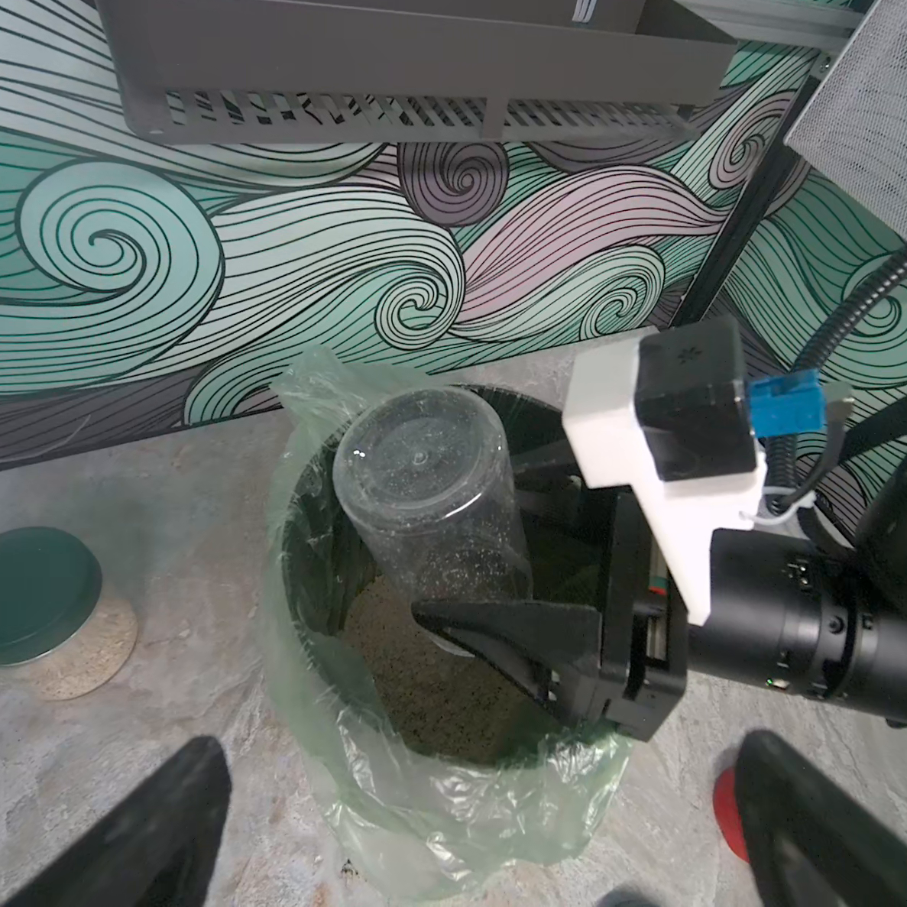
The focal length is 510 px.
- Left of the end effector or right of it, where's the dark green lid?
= left
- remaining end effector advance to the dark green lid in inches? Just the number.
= 7.7
